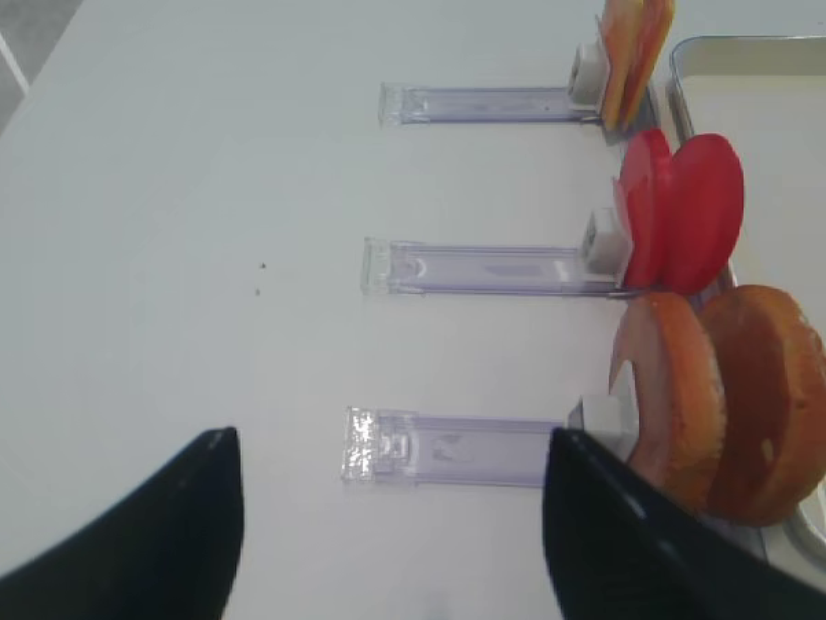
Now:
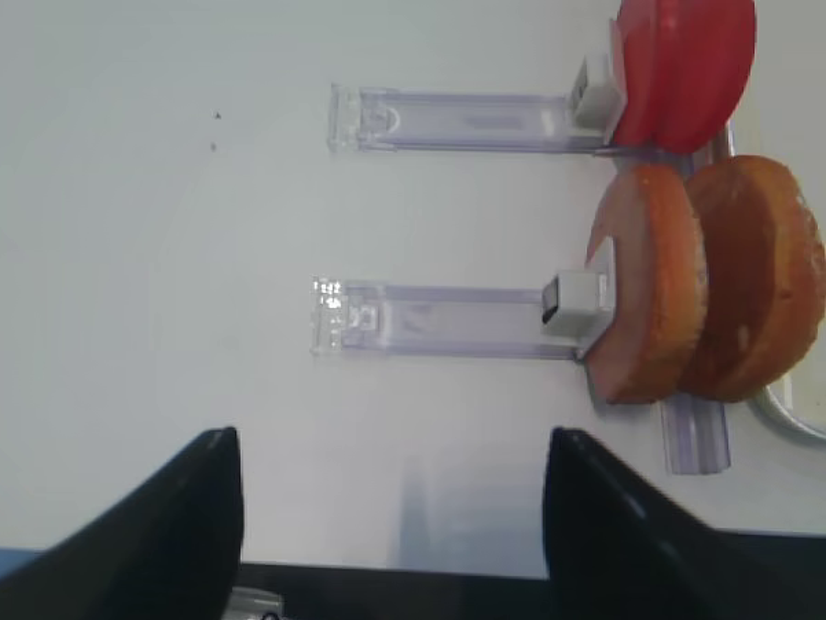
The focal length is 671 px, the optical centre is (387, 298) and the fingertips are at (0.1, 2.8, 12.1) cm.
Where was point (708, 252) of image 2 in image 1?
[724, 375]
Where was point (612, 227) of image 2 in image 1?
[629, 352]
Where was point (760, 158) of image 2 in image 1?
[762, 287]
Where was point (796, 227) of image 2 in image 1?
[802, 342]
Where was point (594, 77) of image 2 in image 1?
[602, 227]
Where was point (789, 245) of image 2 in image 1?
[798, 358]
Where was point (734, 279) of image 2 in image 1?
[750, 401]
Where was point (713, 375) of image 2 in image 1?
[745, 492]
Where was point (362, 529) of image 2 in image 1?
out of view
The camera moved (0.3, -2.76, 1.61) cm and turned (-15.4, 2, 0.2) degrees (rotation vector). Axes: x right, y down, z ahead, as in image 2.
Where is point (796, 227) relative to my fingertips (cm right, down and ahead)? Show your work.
Match in image 1: (802, 342)
Lens distortion: small
Corrected for the turn = (802, 342) rotated by (15.4, -2, -0.2) degrees = (777, 159)
Parallax in y = 159 - 227 = -68 px
Pixels from centre = 159 - 298 = -139 px
Depth = (focal length * move down - pixels from centre * move ahead) / parallax = (671 * (-2.76) - (-139) * 1.61) / (-68) = (-1851.96 - (-223.79)) / (-68) = -1628.17 / (-68) = 23.9 cm
Right of the camera ≈ 14.3 cm
Down from the camera ≈ -2.5 cm
Offset = (right, down, depth) - fingertips = (14.3, -2.5, 23.9) - (0.1, 2.8, 12.1) = (14.2, -5.3, 11.8) cm
Would the fingertips close on that exact spot? no
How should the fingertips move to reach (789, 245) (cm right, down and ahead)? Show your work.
Match in image 1: (798, 358)
Lens distortion: small
Corrected for the turn = (798, 358) rotated by (15.4, -2, -0.2) degrees = (771, 175)
Parallax in y = 175 - 245 = -70 px
Pixels from centre = 175 - 298 = -123 px
Depth = (focal length * move down - pixels from centre * move ahead) / parallax = (671 * (-2.76) - (-123) * 1.61) / (-70) = (-1851.96 - (-198.03)) / (-70) = -1653.93 / (-70) = 23.6 cm
Right of the camera ≈ 14.0 cm
Down from the camera ≈ -1.8 cm
Offset = (right, down, depth) - fingertips = (14.0, -1.8, 23.6) - (0.1, 2.8, 12.1) = (13.9, -4.6, 11.5) cm
Would the fingertips close on that exact spot? no
